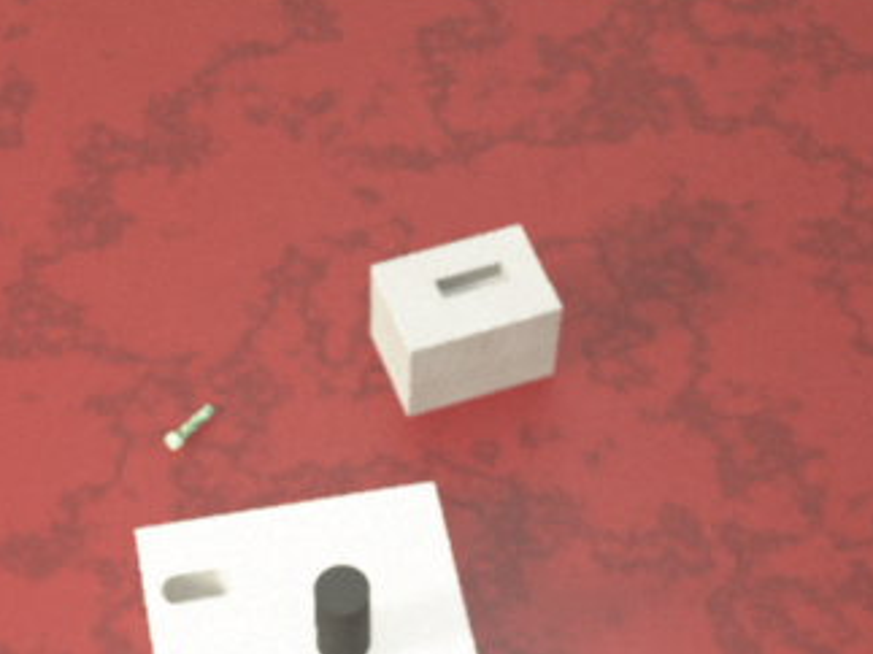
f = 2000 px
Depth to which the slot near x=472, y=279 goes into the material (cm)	1.2 centimeters
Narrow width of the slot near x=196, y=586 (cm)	1.8 centimeters
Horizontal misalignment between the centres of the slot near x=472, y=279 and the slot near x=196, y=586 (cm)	21.3 centimeters
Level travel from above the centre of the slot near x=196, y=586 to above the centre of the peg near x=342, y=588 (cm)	7.7 centimeters
